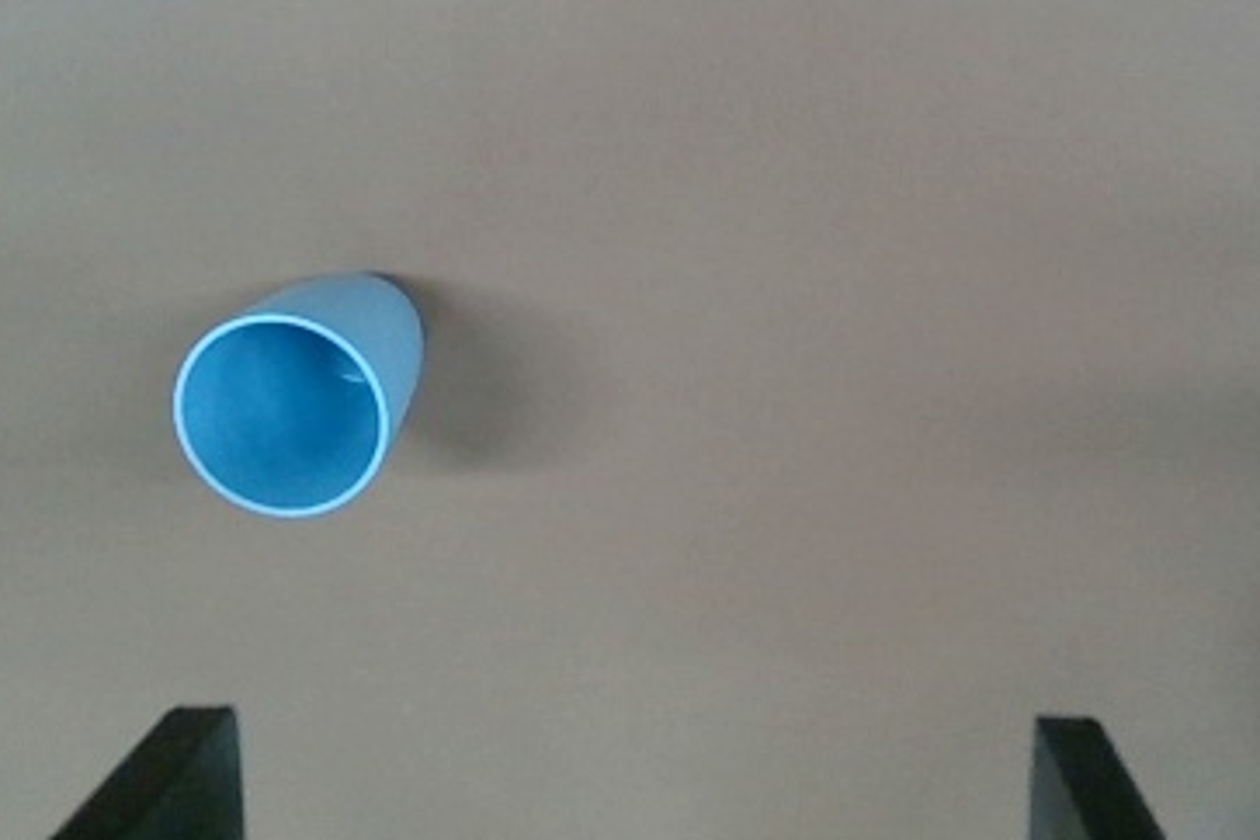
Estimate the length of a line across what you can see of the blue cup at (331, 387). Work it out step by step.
Actual span ≈ 10.0 cm
Opposite edges: (189, 459), (422, 343)
Apparent span = √((422 - 189)² + (459 - 343)²) = 260 px
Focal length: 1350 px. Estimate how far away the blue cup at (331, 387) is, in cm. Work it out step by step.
Distance = focal length · actual span / apparent span = 1350 · 10.0 / 260 = 51.9 cm
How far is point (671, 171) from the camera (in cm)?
56.7
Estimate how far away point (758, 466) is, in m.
0.60
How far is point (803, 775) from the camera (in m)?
0.64
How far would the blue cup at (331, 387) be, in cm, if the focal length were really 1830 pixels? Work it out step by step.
Distance = focal length · actual span / apparent span = 1830 · 10.0 / 260 = 70.4 cm
